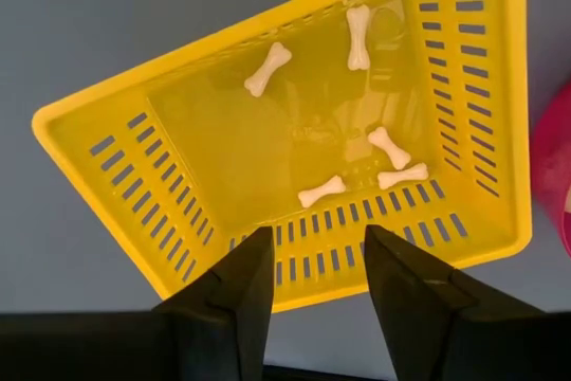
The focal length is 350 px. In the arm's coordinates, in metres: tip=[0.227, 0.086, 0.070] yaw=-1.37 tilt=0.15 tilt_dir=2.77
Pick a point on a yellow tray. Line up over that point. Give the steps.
Yellow tray: pixel (188, 158)
Going straight down, the gripper lands at: (320, 158)
Gap right in the picture ≈ -0.067 m
Gap up in the picture ≈ -0.001 m
Picture right, in the arm's axes = (cos(yaw), sin(yaw)) = (cos(-1.37), sin(-1.37)) = (0.199, -0.980)
Picture up, in the arm's axes = (-sin(yaw), cos(yaw)) = (0.980, 0.199)
Move = gap right × picture right + gap up × picture up = -0.067 × (0.199, -0.980) + (-0.001) × (0.980, 0.199) = (-0.014, 0.065) m
Goal = tip + move = (0.227, 0.086) + (-0.014, 0.065) = (0.213, 0.151) m
Distance to move = √((-0.014)² + 0.065²) = 0.066 m
Lined up already (within 0.02 m)? 0.066 ≥ 0.02, so no
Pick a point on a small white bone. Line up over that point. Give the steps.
Small white bone: pixel (278, 57)
Going straight down, the gripper lands at: (320, 158)
Gap right in the picture ≈ -0.021 m
Gap up in the picture ≈ 0.049 m
Picture right, in the arm's axes = (cos(yaw), sin(yaw)) = (cos(-1.37), sin(-1.37)) = (0.199, -0.980)
Picture up, in the arm's axes = (-sin(yaw), cos(yaw)) = (0.980, 0.199)
Move = gap right × picture right + gap up × picture up = -0.021 × (0.199, -0.980) + 0.049 × (0.980, 0.199) = (0.044, 0.030) m
Goal = tip + move = (0.227, 0.086) + (0.044, 0.030) = (0.271, 0.116) m
Distance to move = √(0.044² + 0.030²) = 0.053 m
Lined up already (within 0.02 m)? 0.053 ≥ 0.02, so no
